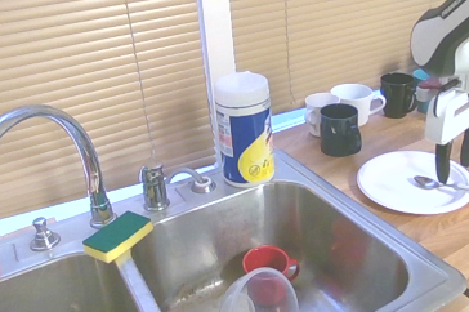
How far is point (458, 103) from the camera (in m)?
0.820
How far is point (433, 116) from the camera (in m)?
0.813
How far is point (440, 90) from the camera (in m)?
0.801
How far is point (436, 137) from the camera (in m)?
0.817
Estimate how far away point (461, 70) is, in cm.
71.6
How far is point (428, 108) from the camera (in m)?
0.819
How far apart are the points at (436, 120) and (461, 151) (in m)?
0.178
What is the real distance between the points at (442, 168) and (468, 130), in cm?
10.0
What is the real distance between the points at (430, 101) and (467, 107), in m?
0.085
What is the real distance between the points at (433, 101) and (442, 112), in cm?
2.4
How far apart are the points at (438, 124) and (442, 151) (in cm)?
7.7
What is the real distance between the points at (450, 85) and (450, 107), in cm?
3.8
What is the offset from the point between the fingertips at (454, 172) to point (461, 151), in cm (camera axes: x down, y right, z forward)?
-3.6, 2.3, 2.3
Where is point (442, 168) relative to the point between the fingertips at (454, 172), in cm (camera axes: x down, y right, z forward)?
-1.2, -3.7, -4.5
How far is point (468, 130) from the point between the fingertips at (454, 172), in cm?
8.0
